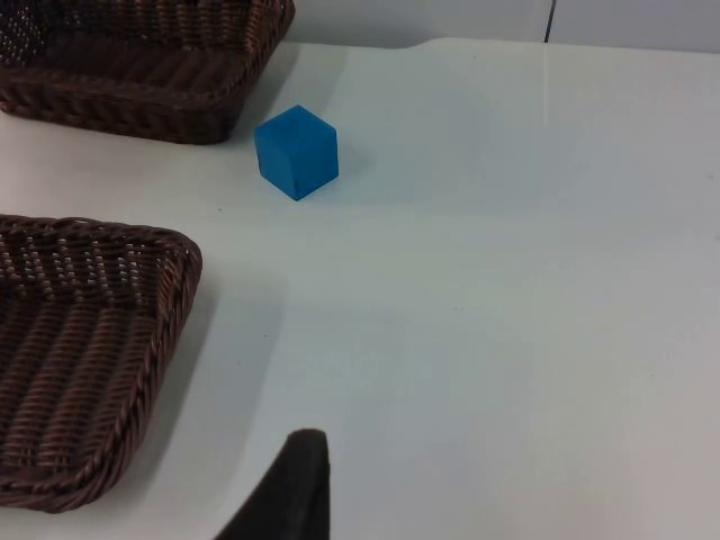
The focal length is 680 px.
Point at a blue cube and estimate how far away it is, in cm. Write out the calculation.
Pixel: (297, 151)
Edges: (276, 116), (319, 187)
Apparent size = √((319 − 276)² + (187 − 116)²) = 83 px
Real size ≈ 6.7 cm
Depth = focal length × real size / apparent size = 680 × 6.7 / 83 = 54.9 cm
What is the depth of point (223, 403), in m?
0.446
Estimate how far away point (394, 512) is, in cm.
39.7
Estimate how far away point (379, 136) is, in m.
0.628
